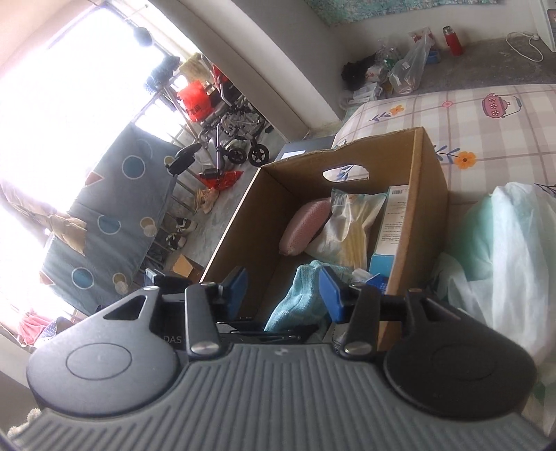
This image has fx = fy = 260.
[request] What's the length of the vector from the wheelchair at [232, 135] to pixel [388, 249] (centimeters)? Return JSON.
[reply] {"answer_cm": 169.4}
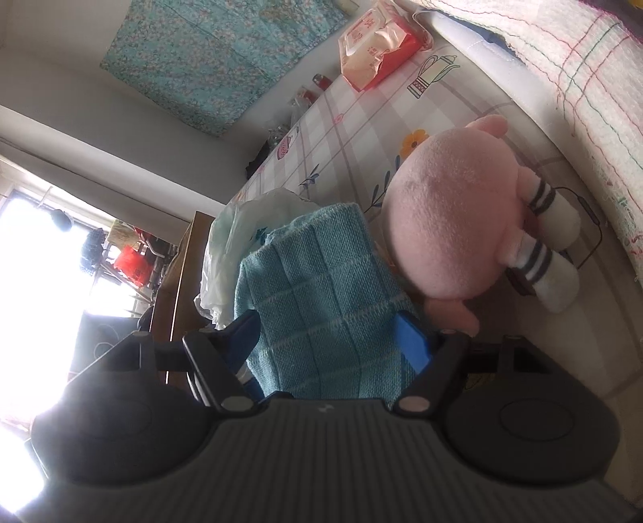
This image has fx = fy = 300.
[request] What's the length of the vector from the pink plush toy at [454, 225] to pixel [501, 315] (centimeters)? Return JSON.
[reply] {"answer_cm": 7.3}
